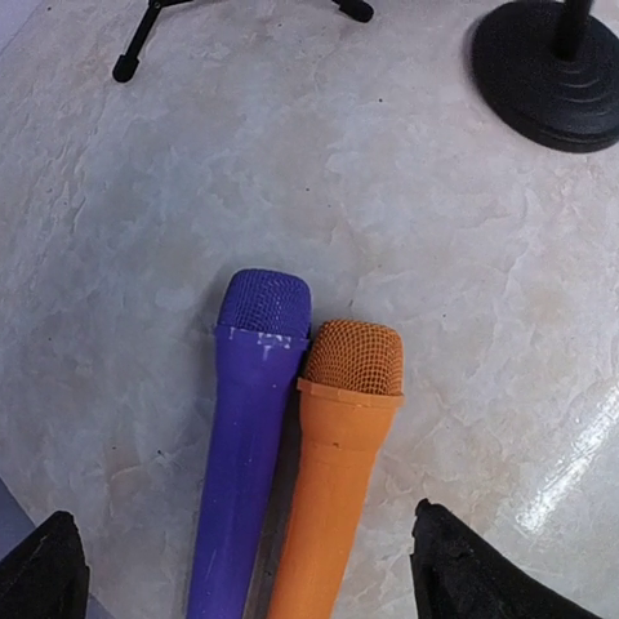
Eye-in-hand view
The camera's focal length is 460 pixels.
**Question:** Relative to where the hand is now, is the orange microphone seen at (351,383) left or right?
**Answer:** right

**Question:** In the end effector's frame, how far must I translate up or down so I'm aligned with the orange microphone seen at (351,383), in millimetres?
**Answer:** down: 21

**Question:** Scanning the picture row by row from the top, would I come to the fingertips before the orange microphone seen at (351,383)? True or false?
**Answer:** false

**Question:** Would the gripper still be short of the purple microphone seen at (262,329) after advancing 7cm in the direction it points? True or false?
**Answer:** true

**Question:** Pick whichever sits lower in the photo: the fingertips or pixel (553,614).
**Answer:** pixel (553,614)

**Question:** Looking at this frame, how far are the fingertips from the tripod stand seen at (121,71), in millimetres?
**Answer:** 324

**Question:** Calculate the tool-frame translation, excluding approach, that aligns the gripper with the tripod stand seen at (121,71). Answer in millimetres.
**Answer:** left: 90 / up: 115

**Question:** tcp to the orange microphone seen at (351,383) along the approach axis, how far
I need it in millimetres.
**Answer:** 88

